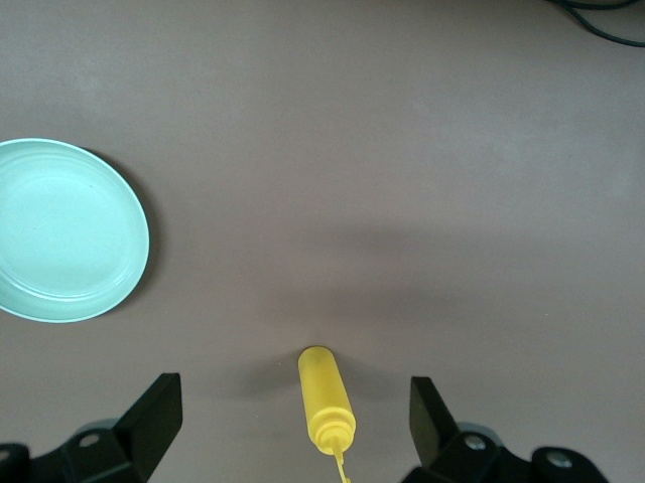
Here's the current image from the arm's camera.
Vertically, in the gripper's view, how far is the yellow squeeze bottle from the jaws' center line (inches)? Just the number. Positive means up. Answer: -5
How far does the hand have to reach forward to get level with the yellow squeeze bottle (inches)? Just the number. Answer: 8
